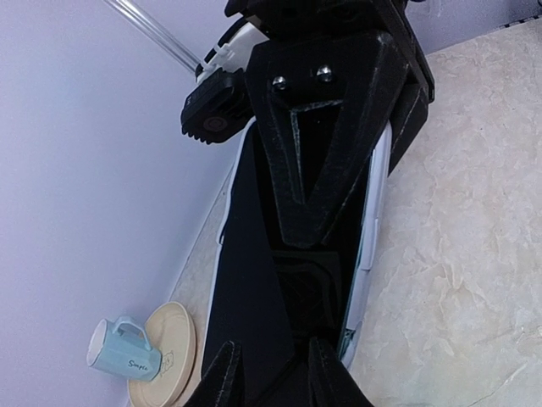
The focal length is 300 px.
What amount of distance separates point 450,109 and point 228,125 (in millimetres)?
289

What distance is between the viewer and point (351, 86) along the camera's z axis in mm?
97

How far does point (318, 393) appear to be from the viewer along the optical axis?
6.9 cm

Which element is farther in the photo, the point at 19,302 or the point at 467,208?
the point at 19,302

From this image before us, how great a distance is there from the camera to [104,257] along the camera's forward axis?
1.636 feet

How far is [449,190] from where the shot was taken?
0.26 meters

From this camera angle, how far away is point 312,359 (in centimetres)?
8.4

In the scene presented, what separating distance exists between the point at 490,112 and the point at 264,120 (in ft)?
0.99

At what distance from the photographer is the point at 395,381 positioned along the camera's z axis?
0.20 meters

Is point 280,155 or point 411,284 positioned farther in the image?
point 411,284

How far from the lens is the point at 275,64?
117 mm

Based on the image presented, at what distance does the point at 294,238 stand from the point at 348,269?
2.2cm

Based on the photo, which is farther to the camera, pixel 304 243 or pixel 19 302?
pixel 19 302

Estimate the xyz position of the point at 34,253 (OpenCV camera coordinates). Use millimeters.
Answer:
(-417, 87, 405)

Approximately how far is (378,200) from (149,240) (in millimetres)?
553

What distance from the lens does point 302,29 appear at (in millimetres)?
108

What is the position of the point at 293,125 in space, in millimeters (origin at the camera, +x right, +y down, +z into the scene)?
(8, -31, 115)
